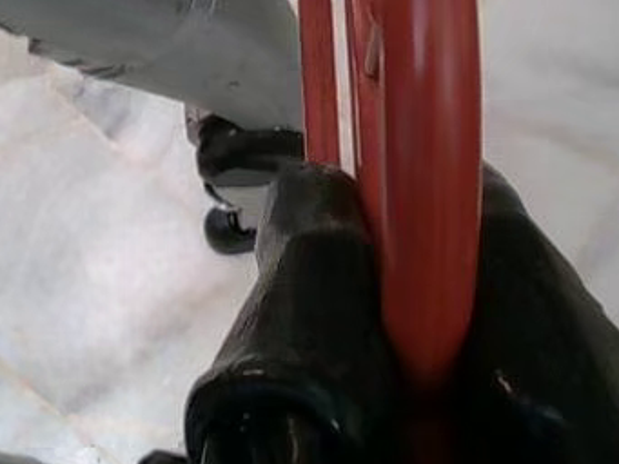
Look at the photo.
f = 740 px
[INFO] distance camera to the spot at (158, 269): 34 in
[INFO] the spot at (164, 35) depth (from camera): 12 in
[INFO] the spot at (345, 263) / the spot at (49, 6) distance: 9 in
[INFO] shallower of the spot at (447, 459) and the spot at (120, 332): The spot at (447, 459)
